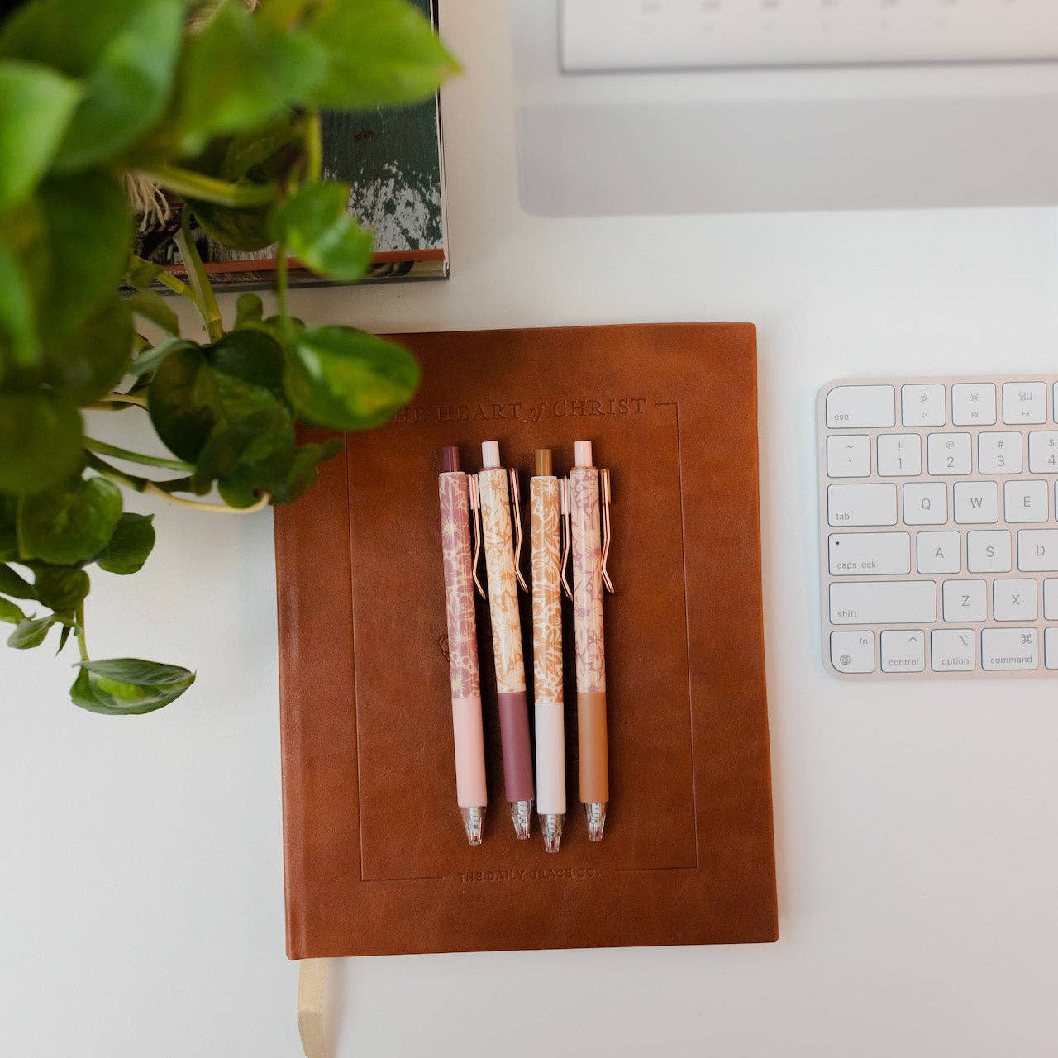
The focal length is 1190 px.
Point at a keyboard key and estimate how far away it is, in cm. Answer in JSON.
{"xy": [884, 602], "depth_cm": 45.1}
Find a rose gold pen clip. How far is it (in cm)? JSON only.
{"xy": [605, 527], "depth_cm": 43.9}
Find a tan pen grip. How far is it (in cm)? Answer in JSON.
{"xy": [593, 745], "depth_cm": 43.3}
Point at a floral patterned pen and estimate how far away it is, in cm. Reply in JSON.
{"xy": [548, 645], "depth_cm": 43.3}
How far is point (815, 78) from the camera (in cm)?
42.5
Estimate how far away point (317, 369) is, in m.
0.30
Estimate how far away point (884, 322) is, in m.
0.46
